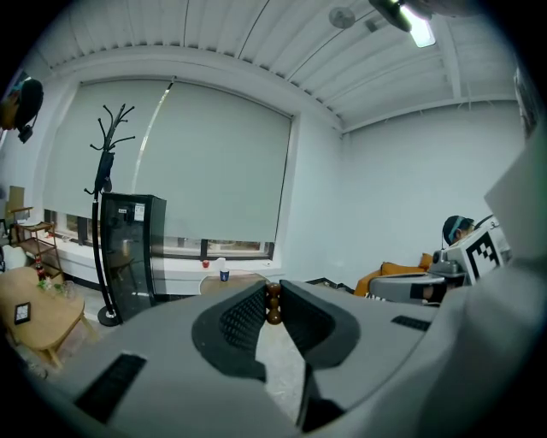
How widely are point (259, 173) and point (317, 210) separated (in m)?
0.964

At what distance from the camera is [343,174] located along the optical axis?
2.043 m

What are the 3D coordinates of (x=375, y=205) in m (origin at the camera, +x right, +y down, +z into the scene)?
(1.470, -0.204, 1.590)

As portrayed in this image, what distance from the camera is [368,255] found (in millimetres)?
1618

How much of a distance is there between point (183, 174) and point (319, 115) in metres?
2.073

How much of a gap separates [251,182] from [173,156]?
0.928m

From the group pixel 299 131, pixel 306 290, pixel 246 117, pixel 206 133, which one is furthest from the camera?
pixel 299 131

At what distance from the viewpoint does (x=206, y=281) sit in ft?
3.072

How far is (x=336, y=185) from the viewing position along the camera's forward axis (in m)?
1.981

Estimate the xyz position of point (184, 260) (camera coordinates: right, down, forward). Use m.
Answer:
(-1.033, 0.468, 1.278)

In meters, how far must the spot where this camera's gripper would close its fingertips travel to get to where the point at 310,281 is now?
2.114

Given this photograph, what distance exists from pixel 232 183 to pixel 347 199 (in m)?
1.779

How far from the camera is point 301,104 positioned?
145.9cm

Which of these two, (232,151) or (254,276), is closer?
(254,276)

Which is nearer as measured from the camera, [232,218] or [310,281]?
[232,218]

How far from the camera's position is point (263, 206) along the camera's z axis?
1.624 metres

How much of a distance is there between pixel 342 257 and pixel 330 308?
7.477 feet

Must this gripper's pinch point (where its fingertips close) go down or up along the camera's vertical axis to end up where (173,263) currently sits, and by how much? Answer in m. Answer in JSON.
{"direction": "down", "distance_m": 0.414}

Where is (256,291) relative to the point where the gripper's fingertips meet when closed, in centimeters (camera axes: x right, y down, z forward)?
(-2.2, 0.4, -1.5)

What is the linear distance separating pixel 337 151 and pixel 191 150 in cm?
216.9

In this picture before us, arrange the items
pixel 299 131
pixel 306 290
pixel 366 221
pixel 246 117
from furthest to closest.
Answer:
1. pixel 366 221
2. pixel 299 131
3. pixel 246 117
4. pixel 306 290

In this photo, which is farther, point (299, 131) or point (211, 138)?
point (299, 131)

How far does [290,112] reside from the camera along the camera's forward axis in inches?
63.53

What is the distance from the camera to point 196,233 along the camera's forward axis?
4.184ft

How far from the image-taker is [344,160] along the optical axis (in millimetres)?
2006

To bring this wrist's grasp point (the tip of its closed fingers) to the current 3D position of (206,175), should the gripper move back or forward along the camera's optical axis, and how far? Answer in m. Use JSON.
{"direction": "forward", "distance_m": 1.160}

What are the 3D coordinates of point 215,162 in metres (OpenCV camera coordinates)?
(-0.647, -0.633, 1.300)
